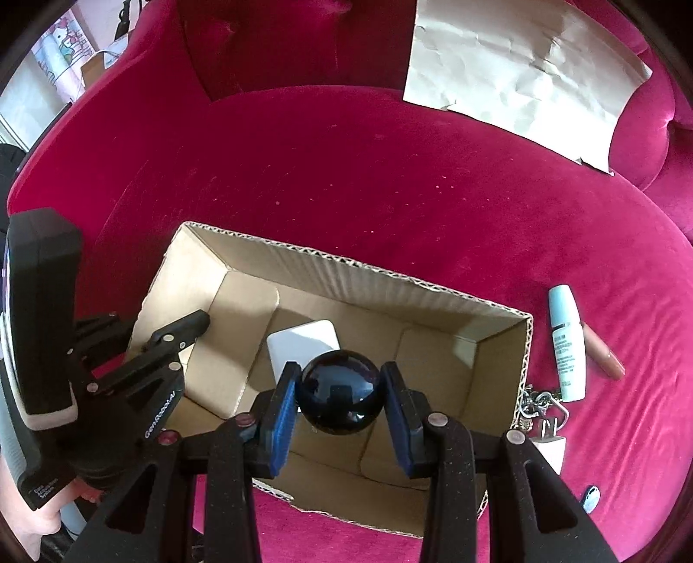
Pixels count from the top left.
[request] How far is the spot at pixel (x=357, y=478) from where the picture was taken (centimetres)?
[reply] 14.2 cm
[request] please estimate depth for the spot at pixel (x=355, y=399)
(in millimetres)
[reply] 95 mm
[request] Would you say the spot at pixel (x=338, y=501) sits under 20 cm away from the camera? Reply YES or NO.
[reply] YES
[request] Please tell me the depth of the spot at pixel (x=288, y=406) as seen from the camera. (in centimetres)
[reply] 8.7 cm
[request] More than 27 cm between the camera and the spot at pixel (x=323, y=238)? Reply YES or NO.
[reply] NO
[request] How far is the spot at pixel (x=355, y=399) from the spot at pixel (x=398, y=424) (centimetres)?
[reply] 2.1 cm
